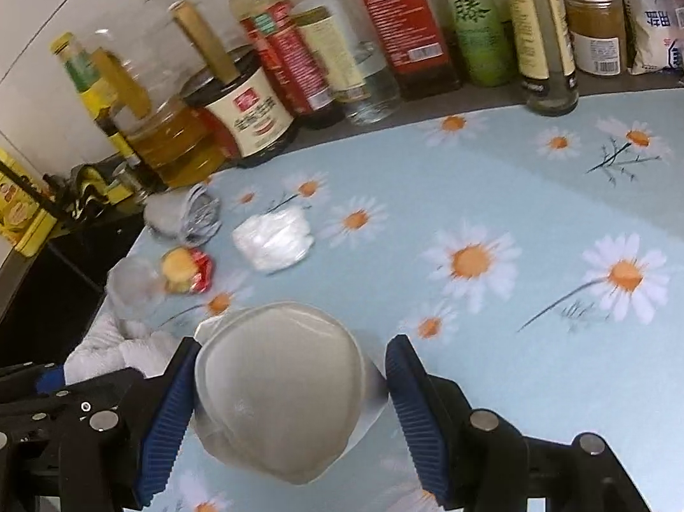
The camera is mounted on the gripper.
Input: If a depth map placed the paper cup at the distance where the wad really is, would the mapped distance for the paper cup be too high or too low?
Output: too high
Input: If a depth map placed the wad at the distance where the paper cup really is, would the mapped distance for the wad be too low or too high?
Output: too low
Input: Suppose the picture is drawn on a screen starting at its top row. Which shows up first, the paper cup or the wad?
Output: the wad
